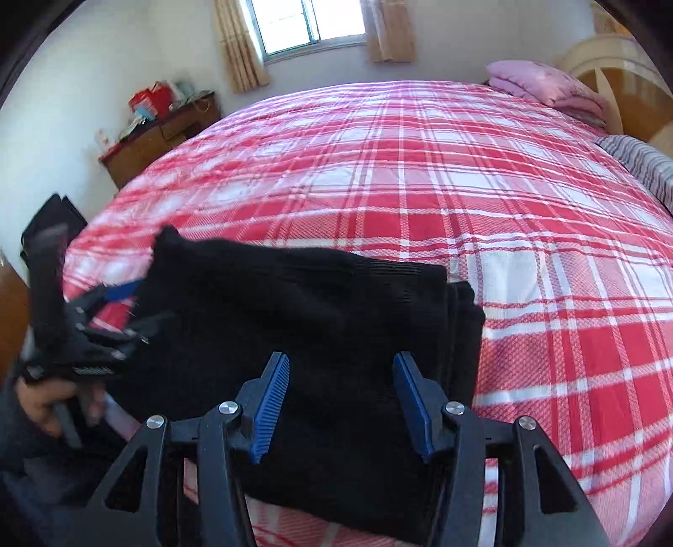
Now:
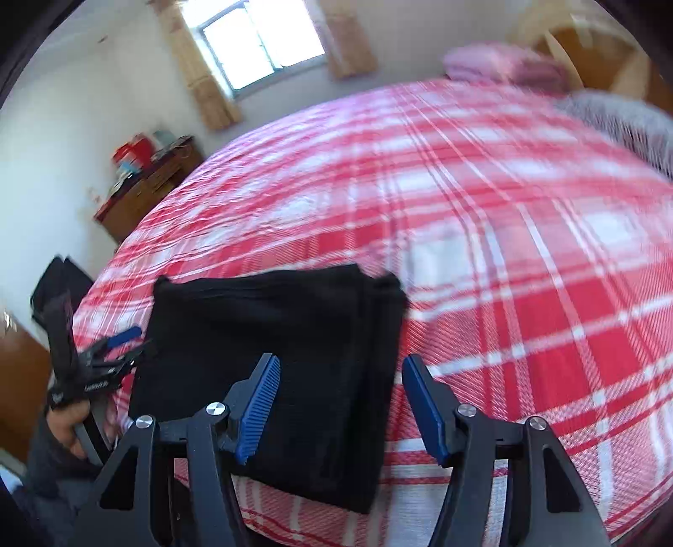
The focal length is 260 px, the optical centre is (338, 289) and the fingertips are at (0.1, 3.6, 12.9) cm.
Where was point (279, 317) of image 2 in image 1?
[331, 311]
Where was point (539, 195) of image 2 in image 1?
[592, 227]
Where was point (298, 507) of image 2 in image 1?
[333, 536]
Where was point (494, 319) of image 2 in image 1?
[562, 350]
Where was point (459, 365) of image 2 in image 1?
[530, 392]
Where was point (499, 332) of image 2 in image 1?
[567, 363]
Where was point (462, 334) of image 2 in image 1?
[533, 360]
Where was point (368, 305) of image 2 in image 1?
[454, 318]
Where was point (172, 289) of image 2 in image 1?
[176, 244]
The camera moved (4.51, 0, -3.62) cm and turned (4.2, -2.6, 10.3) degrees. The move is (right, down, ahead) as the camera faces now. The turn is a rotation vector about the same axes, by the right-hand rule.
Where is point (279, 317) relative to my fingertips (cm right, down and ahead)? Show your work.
In image 1: (331, 311)
Lens distortion: small
Without the rotation = (331, 311) rotated by (-4.2, 2.6, -10.3) degrees = (349, 330)
Parallax in x = 349 − 279 = 70 px
Pixels from centre = 349 − 338 = 11 px
Depth = (focal length × move right − pixels from centre × move ahead) ÷ parallax = (260 × 4.51 − 11 × (-3.62)) ÷ 70 = (1172.6 − (-39.82)) ÷ 70 = 1212.42 ÷ 70 = 17.3 cm
Right of the camera = (x − centre x) × depth ÷ focal length = (279 − 338) × 17.3 ÷ 260 = -3.9 cm
Down from the camera = (y − centre y) × depth ÷ focal length = (317 − 289) × 17.3 ÷ 260 = 1.9 cm
Offset = (right, down, depth) − fingertips = (-3.9, 1.9, 17.3) − (0.1, 3.6, 12.9) = (-4.0, -1.7, 4.4) cm
Would the fingertips close on that exact spot? no
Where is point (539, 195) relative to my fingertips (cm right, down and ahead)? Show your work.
In image 1: (592, 227)
Lens distortion: too large to triangulate
Depth ≈ 18.8 cm
Right of the camera ≈ 20.1 cm
Down from the camera ≈ -9.5 cm
Offset = (right, down, depth) − fingertips = (20.1, -9.5, 18.8) − (0.1, 3.6, 12.9) = (20.0, -13.1, 5.9) cm
Would the fingertips close on that exact spot? no
